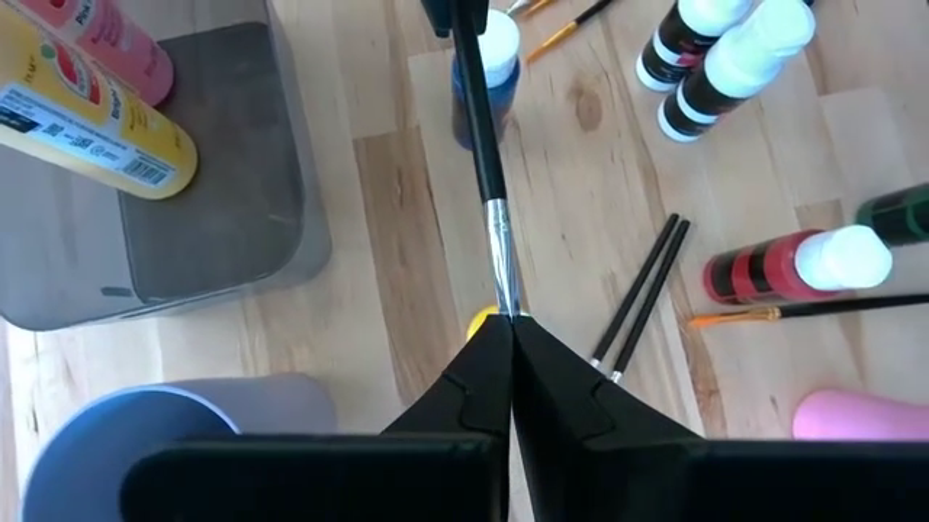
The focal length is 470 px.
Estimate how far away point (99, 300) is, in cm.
27.6
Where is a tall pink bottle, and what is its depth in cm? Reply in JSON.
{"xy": [105, 41], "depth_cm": 24.1}
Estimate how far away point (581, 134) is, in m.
0.305
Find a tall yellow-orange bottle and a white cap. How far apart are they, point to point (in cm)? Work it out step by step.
Tall yellow-orange bottle: pixel (76, 122), depth: about 20.2 cm
White cap: pixel (844, 261), depth: about 19.4 cm
Difference across the image: about 33.3 cm
Depth difference = 20.2 - 19.4 = 0.8 cm
Distance = sqrt(difference across the image^2 + depth difference^2) = sqrt(33.3^2 + 0.8^2) = 33.3 cm
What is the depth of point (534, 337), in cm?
9.2
